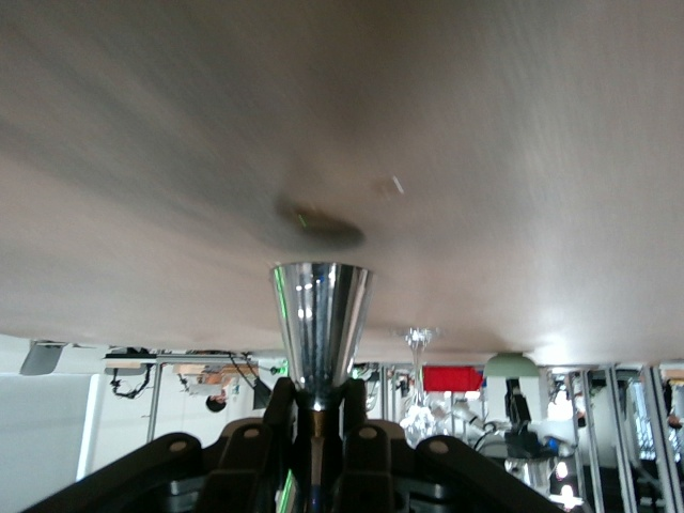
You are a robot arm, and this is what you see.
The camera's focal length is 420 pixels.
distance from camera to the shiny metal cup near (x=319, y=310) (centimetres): 14.7
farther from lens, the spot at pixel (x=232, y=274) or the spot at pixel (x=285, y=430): spot at pixel (x=232, y=274)
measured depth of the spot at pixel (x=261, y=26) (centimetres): 6.2
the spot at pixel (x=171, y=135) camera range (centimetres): 9.0
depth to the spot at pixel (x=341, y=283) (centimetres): 14.9
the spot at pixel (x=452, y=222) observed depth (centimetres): 14.1
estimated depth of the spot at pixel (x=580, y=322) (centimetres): 39.1
